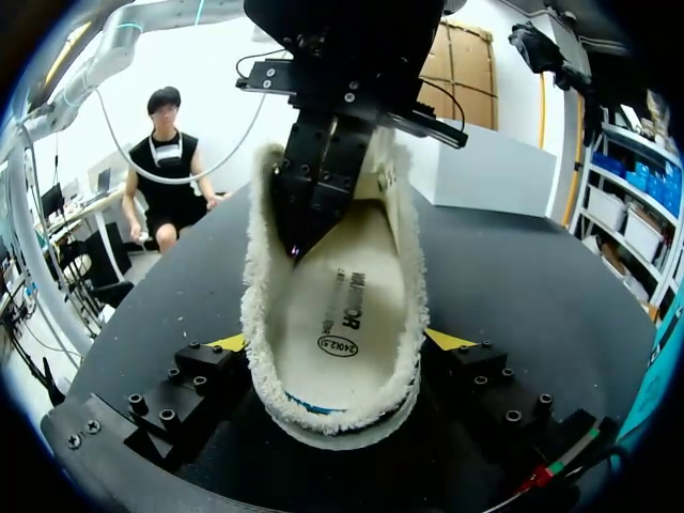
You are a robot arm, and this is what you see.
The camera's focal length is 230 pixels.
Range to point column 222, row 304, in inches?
5.9 in
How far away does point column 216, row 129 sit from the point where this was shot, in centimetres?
128.9 cm
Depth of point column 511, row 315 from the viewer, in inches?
5.2 in
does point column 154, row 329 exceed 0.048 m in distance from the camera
Yes
